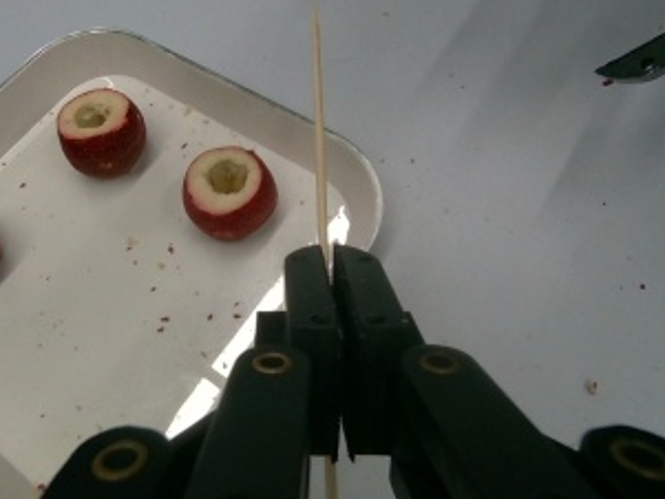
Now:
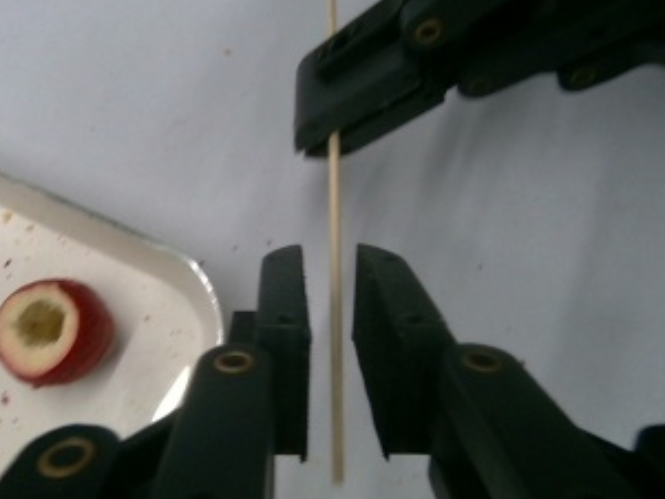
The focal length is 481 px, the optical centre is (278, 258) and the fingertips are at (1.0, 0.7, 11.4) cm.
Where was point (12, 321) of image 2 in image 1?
[203, 171]
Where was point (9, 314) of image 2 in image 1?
[201, 166]
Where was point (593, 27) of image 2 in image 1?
out of view
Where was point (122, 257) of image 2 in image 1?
[284, 153]
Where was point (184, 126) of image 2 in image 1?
[345, 64]
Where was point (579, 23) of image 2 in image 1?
out of view
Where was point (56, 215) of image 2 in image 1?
[237, 108]
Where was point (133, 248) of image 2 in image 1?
[300, 142]
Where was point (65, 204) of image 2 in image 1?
[252, 94]
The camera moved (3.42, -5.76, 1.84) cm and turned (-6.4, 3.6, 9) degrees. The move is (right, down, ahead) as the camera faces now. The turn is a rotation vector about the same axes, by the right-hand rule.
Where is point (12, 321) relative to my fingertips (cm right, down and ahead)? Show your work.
Same point in image 1: (203, 171)
Lens distortion: small
With the camera's turn undone = (203, 171) rotated by (6.4, -3.6, -9) degrees = (152, 129)
Shift in y = 129 − 321 = -192 px
Pixels from centre = 129 − 258 = -129 px
Depth = (focal length × move down − pixels from centre × move ahead) / shift = (481 × (-5.76) − (-129) × 1.84) / (-192) = (-2770.56 − (-237.36)) / (-192) = -2533.2 / (-192) = 13.2 cm
Right of the camera = (x − centre x) × depth / focal length = (12 − 278) × 13.2 / 481 = -7.3 cm
Down from the camera = (y − centre y) × depth / focal length = (321 − 258) × 13.2 / 481 = 1.7 cm
Offset = (right, down, depth) − fingertips = (-7.3, 1.7, 13.2) − (1.0, 0.7, 11.4) = (-8.3, 1.0, 1.8) cm
Between the fingers? no
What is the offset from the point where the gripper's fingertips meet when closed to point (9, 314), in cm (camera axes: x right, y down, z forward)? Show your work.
Same point in image 1: (201, 166)
Lens distortion: small
With the camera's turn undone = (201, 166) rotated by (6.4, -3.6, -9) degrees = (149, 124)
Shift in y = 124 − 314 = -190 px
Pixels from centre = 124 − 258 = -134 px
Depth = (focal length × move down − pixels from centre × move ahead) / shift = (481 × (-5.76) − (-134) × 1.84) / (-190) = (-2770.56 − (-246.56)) / (-190) = -2524 / (-190) = 13.3 cm
Right of the camera = (x − centre x) × depth / focal length = (9 − 278) × 13.3 / 481 = -7.4 cm
Down from the camera = (y − centre y) × depth / focal length = (314 − 258) × 13.3 / 481 = 1.5 cm
Offset = (right, down, depth) − fingertips = (-7.4, 1.5, 13.3) − (1.0, 0.7, 11.4) = (-8.4, 0.8, 1.9) cm
Between the fingers? no
